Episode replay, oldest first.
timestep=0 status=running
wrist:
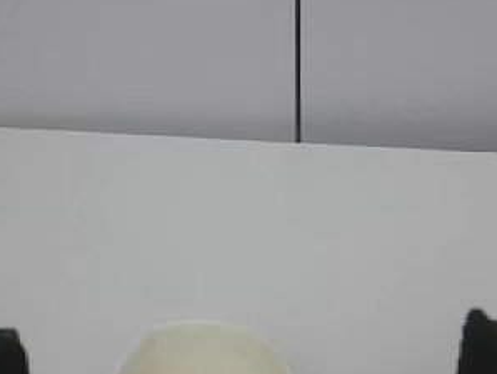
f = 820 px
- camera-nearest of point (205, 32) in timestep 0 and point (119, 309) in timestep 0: Point (119, 309) in timestep 0
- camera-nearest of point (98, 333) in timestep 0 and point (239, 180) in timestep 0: Point (98, 333) in timestep 0
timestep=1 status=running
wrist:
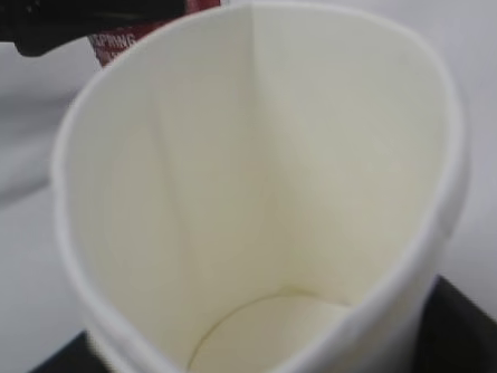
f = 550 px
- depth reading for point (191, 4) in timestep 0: 21 inches
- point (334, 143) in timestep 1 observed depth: 5 inches
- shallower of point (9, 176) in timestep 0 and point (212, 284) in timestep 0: Point (212, 284) in timestep 0
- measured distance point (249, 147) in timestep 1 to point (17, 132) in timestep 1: 11 inches
